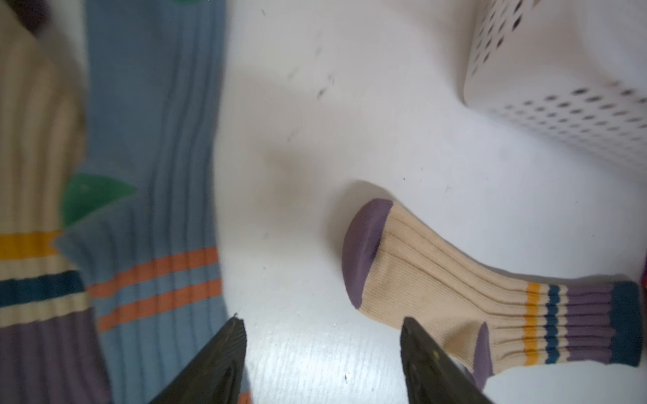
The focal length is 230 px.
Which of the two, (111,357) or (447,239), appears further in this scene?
(447,239)

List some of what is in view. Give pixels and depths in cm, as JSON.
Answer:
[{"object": "blue-grey sock", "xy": [154, 140], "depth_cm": 13.9}]

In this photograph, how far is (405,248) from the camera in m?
0.17

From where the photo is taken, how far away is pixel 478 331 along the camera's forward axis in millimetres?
180

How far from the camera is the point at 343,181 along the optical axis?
16.8cm

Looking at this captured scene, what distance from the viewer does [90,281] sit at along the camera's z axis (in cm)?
12.2

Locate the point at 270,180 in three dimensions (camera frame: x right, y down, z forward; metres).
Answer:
(-0.036, -0.013, 0.158)

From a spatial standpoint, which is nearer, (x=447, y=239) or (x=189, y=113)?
(x=189, y=113)

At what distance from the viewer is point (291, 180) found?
161 mm

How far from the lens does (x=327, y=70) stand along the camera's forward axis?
0.17 metres

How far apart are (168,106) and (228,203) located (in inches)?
2.64

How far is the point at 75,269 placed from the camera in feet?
0.42

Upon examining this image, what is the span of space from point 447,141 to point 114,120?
233mm

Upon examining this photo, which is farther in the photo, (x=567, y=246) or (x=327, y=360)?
(x=567, y=246)

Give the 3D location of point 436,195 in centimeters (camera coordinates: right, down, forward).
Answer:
(9.2, -0.3, 18.3)

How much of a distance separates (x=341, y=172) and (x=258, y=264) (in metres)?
0.09

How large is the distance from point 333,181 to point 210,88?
101mm

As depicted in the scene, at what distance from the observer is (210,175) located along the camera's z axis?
15.0 cm
